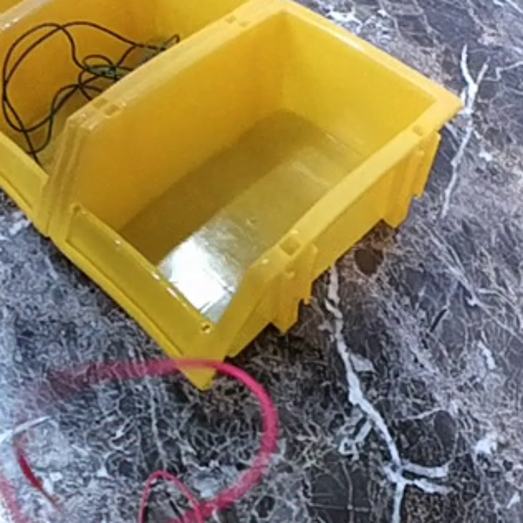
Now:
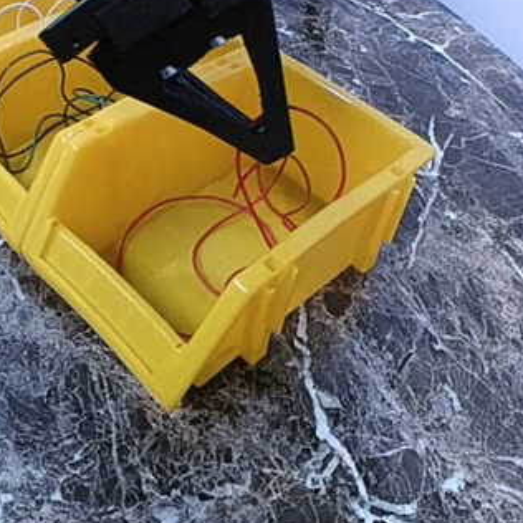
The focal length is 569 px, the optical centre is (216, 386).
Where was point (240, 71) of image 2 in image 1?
[251, 29]
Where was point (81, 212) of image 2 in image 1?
[103, 190]
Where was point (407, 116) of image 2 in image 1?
[438, 48]
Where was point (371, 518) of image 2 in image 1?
[403, 482]
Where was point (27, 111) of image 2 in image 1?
[41, 83]
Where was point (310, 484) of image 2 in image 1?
[343, 449]
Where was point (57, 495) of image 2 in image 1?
[102, 472]
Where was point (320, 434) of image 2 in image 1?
[352, 399]
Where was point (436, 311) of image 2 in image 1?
[470, 264]
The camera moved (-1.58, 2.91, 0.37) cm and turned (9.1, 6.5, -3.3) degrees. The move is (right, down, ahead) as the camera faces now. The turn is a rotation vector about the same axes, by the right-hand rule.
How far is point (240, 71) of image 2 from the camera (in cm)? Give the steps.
Same point in image 1: (251, 29)
Lens distortion: too large to triangulate
Depth by eye ≈ 27.7 cm
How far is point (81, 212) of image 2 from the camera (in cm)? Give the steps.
Same point in image 1: (103, 190)
Lens distortion: too large to triangulate
Depth by eye ≈ 27.2 cm
